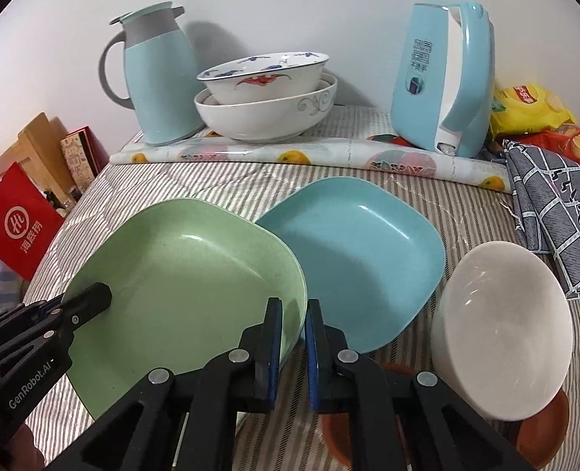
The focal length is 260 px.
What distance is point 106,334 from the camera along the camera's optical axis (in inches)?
5.15

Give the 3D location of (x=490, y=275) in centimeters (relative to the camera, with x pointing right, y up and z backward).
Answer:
(14.6, -2.8, -14.4)

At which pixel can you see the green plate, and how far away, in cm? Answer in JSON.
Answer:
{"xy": [188, 291], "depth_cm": 15.4}

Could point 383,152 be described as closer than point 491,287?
No

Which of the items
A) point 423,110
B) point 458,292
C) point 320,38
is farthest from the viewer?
point 320,38

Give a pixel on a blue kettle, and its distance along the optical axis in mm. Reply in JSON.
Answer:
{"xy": [443, 82], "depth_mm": 211}

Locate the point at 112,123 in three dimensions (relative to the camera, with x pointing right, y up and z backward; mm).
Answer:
(-469, 297, -513)

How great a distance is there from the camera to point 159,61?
0.274 metres

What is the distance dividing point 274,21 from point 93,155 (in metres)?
0.629

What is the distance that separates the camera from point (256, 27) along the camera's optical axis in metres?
0.320

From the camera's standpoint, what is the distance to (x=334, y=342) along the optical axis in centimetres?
8.7

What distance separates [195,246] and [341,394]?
0.140m

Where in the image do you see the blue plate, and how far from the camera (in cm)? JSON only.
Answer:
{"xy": [355, 257], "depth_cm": 20.7}

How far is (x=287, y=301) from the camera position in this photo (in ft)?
0.435

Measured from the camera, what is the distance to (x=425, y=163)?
24.8cm

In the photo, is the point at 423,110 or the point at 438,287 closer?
the point at 438,287

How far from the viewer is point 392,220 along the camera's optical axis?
21.5 centimetres

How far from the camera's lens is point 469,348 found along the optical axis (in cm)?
15.0

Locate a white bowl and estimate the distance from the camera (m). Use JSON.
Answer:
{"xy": [502, 332], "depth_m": 0.150}

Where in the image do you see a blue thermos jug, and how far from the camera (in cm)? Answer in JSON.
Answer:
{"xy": [159, 82], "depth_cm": 29.6}

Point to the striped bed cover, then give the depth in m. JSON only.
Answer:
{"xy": [188, 182], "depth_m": 0.305}

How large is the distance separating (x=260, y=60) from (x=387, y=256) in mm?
365

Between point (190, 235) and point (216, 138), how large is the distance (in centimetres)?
21.7
